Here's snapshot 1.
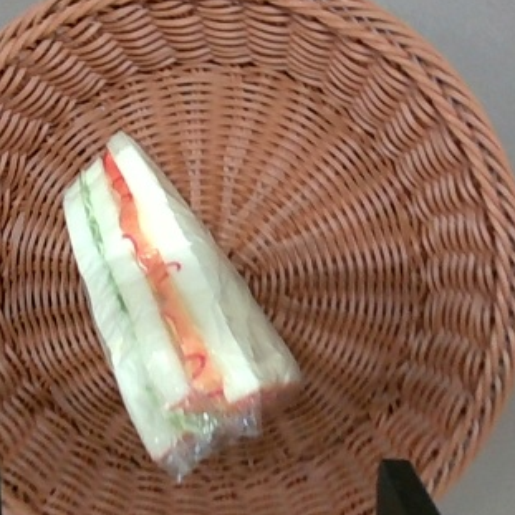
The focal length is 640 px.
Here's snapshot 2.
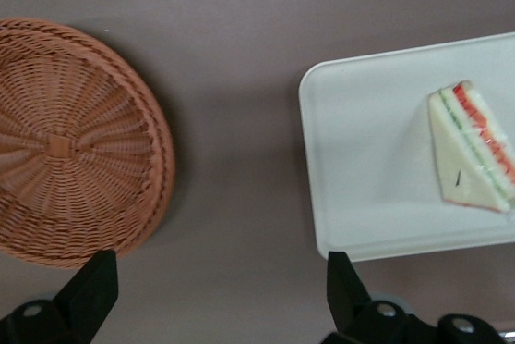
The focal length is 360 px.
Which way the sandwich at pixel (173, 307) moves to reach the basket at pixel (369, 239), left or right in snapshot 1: right.
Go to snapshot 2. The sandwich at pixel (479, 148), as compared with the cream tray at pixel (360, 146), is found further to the right in the image.
